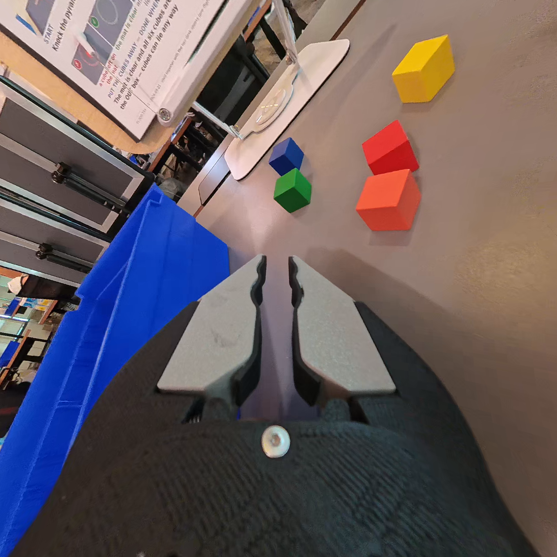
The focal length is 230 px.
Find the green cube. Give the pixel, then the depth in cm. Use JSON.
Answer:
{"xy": [292, 190], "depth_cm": 20.8}

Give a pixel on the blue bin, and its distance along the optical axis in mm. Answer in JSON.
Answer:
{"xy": [135, 301], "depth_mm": 147}

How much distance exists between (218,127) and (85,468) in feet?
6.523

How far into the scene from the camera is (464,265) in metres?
0.117

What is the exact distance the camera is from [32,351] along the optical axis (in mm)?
4899

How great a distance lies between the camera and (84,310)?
0.309 metres

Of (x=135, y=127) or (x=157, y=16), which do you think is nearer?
(x=157, y=16)

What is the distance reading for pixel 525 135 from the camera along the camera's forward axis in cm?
12.2

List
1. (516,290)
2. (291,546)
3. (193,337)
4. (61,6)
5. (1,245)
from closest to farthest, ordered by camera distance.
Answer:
(291,546) < (193,337) < (516,290) < (61,6) < (1,245)

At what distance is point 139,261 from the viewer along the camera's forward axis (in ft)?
0.546

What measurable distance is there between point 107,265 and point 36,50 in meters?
0.217

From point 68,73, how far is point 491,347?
1.358 ft

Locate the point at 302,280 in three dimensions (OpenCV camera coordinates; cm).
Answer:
(1.1, 0.1, 10.8)

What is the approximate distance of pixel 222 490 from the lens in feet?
0.141

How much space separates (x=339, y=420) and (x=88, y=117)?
378mm

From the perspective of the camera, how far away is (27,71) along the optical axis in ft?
0.775

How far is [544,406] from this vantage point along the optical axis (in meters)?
0.083

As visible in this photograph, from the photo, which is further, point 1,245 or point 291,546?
point 1,245

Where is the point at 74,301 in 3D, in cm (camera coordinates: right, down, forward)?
(-216.5, 24.8, 248.7)
